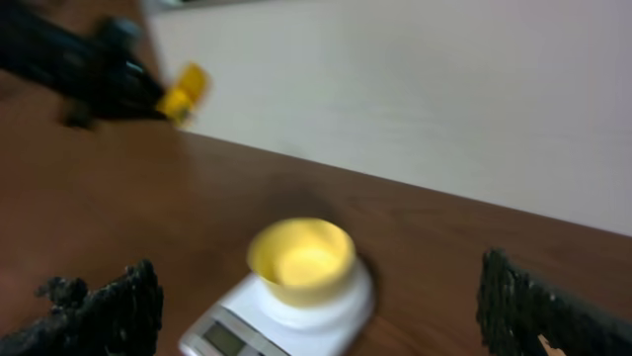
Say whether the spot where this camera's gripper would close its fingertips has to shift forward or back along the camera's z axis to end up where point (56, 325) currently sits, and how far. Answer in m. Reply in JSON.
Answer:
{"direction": "back", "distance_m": 0.029}

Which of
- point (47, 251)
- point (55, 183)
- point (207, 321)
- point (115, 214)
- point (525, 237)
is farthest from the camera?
point (55, 183)

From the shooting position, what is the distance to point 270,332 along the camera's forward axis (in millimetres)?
356

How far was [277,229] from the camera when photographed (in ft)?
1.391

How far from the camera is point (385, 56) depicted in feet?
1.887

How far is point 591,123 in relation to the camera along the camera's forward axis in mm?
452

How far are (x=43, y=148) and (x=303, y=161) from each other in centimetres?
67.6

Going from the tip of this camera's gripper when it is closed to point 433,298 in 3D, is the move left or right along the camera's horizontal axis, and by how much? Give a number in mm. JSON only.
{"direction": "right", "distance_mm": 149}

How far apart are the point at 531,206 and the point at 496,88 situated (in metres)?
0.214

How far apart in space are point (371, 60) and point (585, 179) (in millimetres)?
393

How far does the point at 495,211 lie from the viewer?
52.9 centimetres

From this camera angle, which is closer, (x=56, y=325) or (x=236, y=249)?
(x=56, y=325)

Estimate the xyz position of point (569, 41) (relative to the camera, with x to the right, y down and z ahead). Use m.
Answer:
(0.346, -0.182, 0.429)

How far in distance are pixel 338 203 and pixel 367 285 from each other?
0.763 ft

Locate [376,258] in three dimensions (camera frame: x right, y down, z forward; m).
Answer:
(0.093, 0.120, 0.466)

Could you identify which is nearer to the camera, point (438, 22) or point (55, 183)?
point (438, 22)

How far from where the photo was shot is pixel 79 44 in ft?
0.896

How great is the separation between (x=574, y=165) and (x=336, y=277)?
41.8 cm

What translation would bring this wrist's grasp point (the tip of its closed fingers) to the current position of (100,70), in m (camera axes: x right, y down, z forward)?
(-0.190, -0.129, 0.189)

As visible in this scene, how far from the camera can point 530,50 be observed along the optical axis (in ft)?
1.495

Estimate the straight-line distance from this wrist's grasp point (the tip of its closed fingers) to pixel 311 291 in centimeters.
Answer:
26.5

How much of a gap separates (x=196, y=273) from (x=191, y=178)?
1.115 feet

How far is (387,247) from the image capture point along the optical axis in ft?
1.583

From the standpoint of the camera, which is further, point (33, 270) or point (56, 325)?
point (33, 270)

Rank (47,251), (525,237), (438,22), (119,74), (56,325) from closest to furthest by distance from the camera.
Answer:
(56,325) → (119,74) → (525,237) → (438,22) → (47,251)

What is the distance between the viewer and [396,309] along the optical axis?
0.387 meters

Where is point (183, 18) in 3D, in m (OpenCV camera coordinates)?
(-0.336, -0.409, 0.824)
